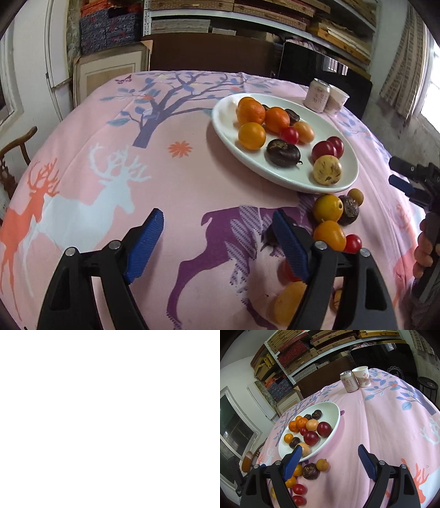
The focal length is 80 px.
The white paper cup near 362,376 is how far from the camera?
a: 14.0 cm
b: 3.5 cm
c: 28.1 cm
d: 7.0 cm
c
Has the point at 311,441 got more than 9 cm of space between it and the camera?
a: Yes
b: No
a
Is the pale pink metal drink can near 349,381 nearer to the camera than the point at 271,388, or the other way round?
a: the pale pink metal drink can near 349,381
b: the point at 271,388
a
